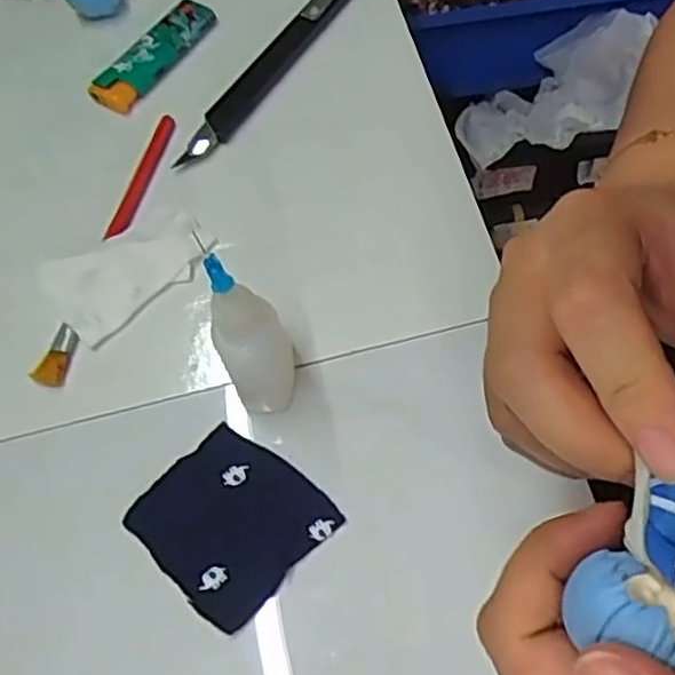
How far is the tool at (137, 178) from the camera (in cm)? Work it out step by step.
Opposite edges: (171, 117), (113, 238)
True span across the view ≈ 6.3 cm
Span in pixels = √((171 - 113)² + (238 - 117)²) = 134 px
Focal length ≈ 750 px
Distance = focal length × true span / span in pixels = 750 × 6.3 / 134 = 35.3 cm
